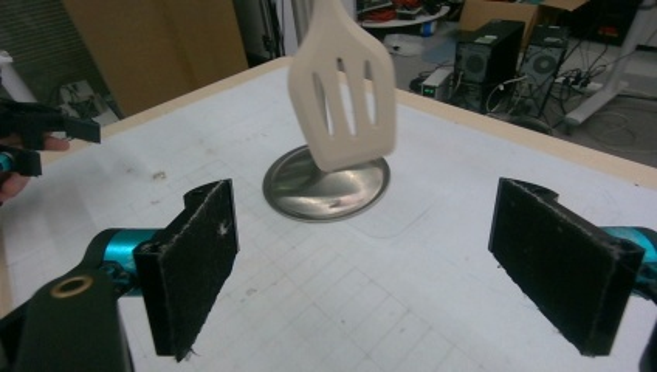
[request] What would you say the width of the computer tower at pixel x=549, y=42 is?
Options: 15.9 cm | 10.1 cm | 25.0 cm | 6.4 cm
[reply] 15.9 cm
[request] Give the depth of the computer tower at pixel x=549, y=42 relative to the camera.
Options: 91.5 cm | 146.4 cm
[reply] 146.4 cm
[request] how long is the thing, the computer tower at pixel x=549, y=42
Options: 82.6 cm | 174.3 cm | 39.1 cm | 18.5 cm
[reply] 39.1 cm
